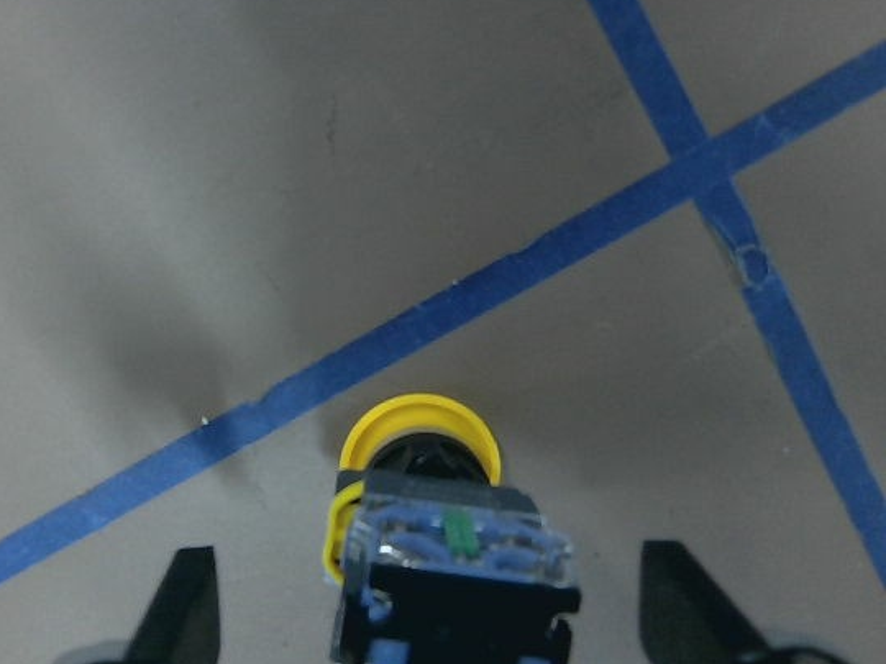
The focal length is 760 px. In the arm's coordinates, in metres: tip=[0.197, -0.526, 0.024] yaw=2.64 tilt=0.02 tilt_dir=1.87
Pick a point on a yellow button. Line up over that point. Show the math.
Yellow button: pixel (417, 438)
Going straight down, the gripper lands at: (414, 505)
Gap right in the image ≈ 0.000 m
Gap up in the image ≈ 0.024 m
Image right, in the arm's axes = (cos(yaw), sin(yaw)) = (cos(2.64), sin(2.64)) = (-0.877, 0.481)
Image up, in the arm's axes = (-sin(yaw), cos(yaw)) = (-0.481, -0.877)
Move = gap right × image right + gap up × image up = 0.000 × (-0.877, 0.481) + 0.024 × (-0.481, -0.877) = (-0.012, -0.021) m
Goal = tip + move = (0.197, -0.526) + (-0.012, -0.021) = (0.185, -0.547) m
Distance to move = √((-0.012)² + (-0.021)²) = 0.024 m
Lined up to begin with (within 0.02 m)? 0.024 ≥ 0.02, so no
